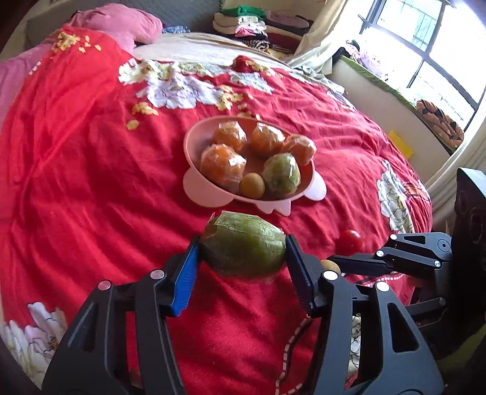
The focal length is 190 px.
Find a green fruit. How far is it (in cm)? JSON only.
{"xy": [243, 246], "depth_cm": 10.1}
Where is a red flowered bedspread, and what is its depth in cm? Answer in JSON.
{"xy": [95, 203], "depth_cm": 13.4}
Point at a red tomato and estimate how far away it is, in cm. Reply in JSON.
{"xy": [350, 243], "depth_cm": 16.8}
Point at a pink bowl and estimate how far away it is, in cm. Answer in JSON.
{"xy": [201, 191], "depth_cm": 15.6}
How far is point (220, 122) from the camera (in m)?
0.222
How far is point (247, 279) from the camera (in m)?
0.105
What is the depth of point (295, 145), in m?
0.203
